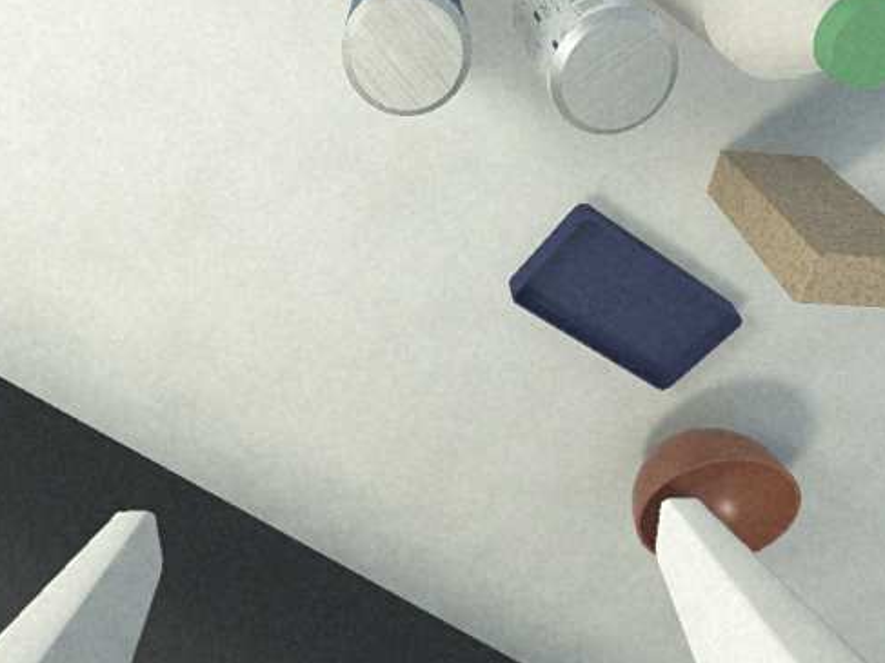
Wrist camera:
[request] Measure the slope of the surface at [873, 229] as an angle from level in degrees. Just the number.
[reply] 90
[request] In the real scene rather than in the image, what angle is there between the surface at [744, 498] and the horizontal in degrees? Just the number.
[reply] 58
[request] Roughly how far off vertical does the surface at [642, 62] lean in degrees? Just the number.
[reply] 90
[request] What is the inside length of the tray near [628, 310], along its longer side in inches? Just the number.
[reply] 5.8
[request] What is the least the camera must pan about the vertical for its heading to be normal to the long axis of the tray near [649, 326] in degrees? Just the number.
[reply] 36
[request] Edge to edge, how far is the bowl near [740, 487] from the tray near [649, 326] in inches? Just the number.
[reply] 1.7
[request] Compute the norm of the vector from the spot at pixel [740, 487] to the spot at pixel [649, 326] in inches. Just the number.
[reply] 7.2
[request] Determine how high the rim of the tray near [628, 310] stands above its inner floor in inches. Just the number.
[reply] 0.6
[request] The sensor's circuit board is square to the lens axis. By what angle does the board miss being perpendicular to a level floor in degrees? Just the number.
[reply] 54
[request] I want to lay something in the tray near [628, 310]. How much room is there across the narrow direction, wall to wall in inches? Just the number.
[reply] 3.0
